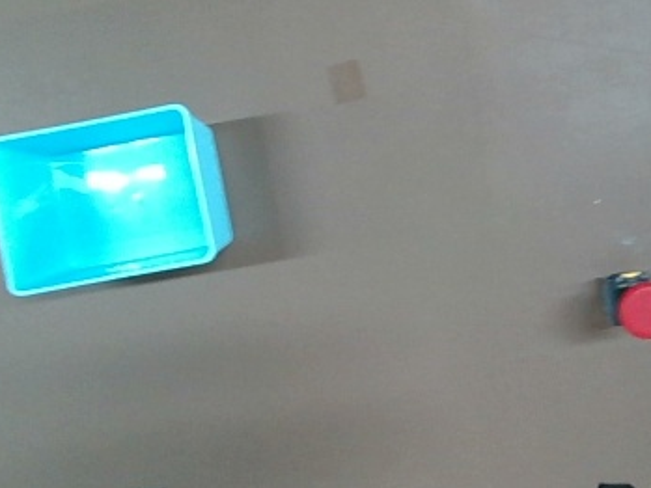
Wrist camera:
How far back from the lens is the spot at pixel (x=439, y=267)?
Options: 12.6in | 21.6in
21.6in
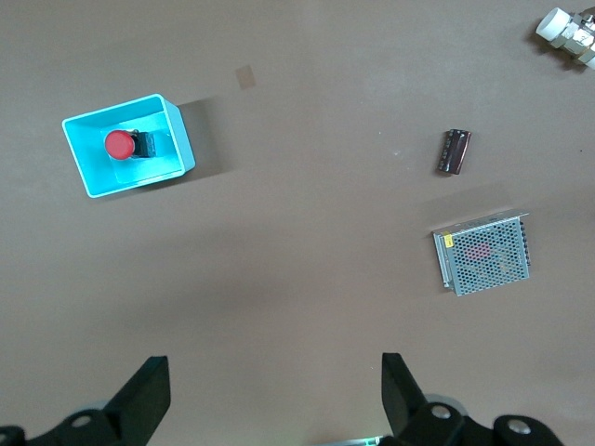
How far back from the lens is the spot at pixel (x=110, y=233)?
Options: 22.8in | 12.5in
22.8in
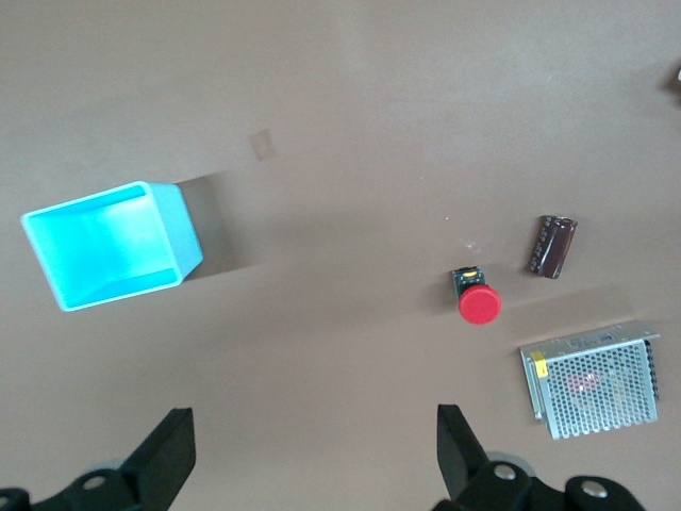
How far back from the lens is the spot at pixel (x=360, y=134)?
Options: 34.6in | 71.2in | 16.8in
16.8in
